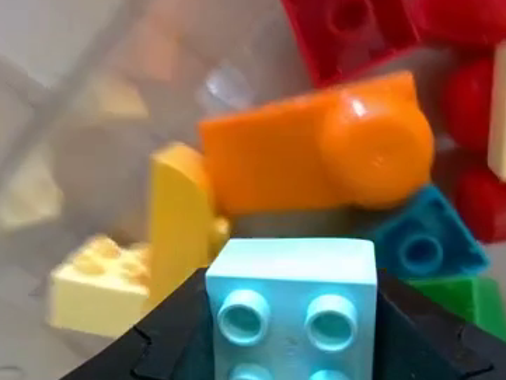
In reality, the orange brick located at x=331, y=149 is 0.032 m wide.
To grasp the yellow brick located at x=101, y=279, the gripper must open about 0.033 m.
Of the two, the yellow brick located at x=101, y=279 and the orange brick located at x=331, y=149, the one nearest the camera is the orange brick.
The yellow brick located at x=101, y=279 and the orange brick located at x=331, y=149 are 0.087 m apart.
